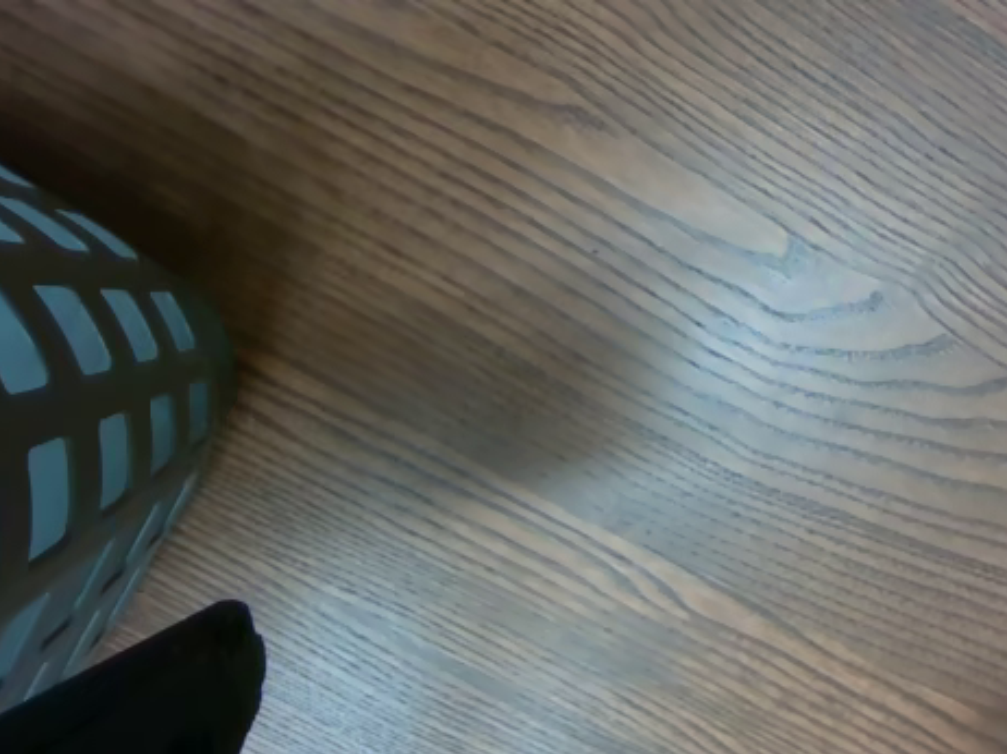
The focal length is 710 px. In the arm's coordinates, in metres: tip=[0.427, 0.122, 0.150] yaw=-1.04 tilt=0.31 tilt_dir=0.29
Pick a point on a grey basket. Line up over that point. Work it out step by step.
Grey basket: at (68, 351)
Where the gripper would land: (569, 420)
Offset right in the image ~ -0.096 m
Offset up in the image ~ 0.034 m
Image right, in the arm's axes = (cos(yaw), sin(yaw)) = (cos(-1.04), sin(-1.04)) = (0.506, -0.862)
Image up, in the arm's axes = (-sin(yaw), cos(yaw)) = (0.862, 0.506)
Move = offset right * image right + offset up * image up = -0.096 * (0.506, -0.862) + 0.034 * (0.862, 0.506) = (-0.019, 0.100) m
Goal = tip + move = (0.427, 0.122) + (-0.019, 0.100) = (0.408, 0.222) m
Length of the move = sqrt((-0.019)**2 + 0.100**2) = 0.102 m
Lined up before the move (within 0.02 m)? 0.102 >= 0.02, so no
